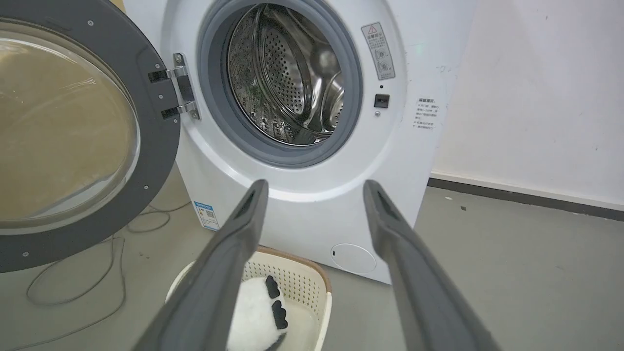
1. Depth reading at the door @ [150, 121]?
Looks like 470 mm.
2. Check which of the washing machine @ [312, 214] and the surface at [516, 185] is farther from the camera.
The surface at [516, 185] lies farther out.
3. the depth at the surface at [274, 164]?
I'd estimate 554 mm.
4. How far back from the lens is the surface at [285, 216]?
Somewhere near 611 mm.
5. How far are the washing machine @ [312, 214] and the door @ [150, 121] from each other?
Straight line: 394 mm.
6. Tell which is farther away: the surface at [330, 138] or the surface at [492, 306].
the surface at [492, 306]
